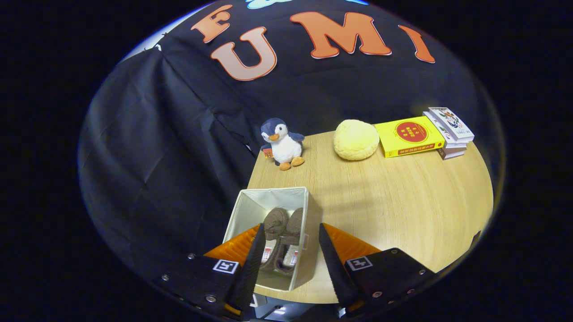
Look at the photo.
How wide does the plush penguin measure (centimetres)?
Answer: About 15.1cm
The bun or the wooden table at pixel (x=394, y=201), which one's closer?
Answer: The wooden table
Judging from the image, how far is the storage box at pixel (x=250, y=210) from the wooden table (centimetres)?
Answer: About 41.6cm
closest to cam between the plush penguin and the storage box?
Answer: The storage box
